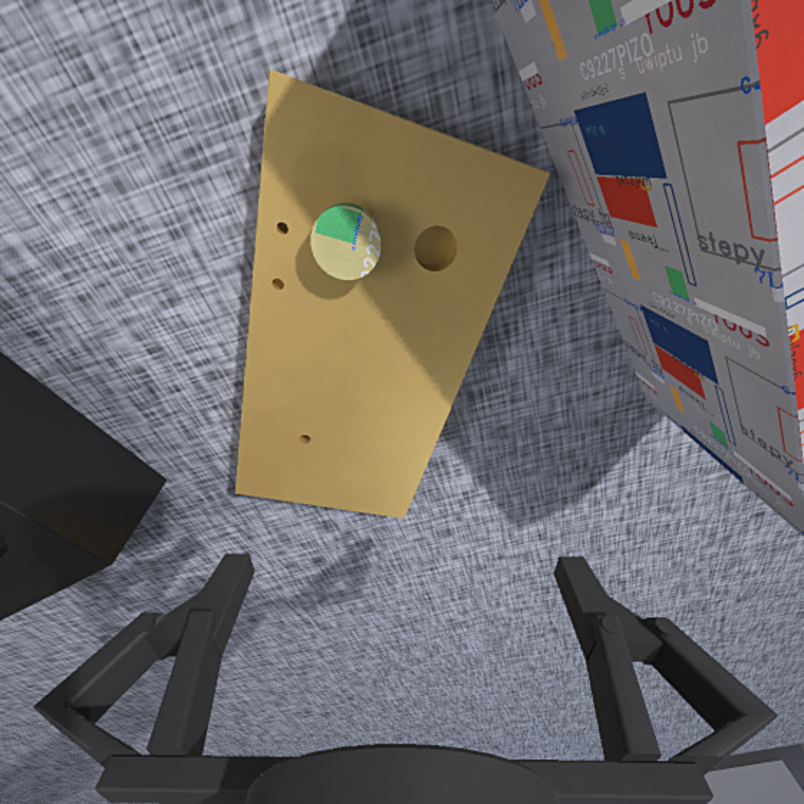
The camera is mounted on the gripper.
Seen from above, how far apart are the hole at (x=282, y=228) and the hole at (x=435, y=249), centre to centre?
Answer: 2.4in
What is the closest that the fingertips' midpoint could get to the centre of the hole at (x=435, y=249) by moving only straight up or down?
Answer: 3.5in
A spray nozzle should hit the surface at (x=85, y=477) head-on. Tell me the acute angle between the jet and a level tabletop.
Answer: 0°
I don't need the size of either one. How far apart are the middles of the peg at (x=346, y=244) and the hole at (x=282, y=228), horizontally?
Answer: 1.0in
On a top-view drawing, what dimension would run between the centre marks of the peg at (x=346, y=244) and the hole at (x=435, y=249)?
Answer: 1.4in
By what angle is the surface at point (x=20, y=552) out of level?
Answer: 0°
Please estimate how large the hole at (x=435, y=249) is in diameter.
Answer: 0.7in
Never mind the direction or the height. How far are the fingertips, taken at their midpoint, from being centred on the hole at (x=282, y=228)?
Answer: 4.1in
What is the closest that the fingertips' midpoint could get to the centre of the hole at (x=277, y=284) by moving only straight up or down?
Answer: 3.5in
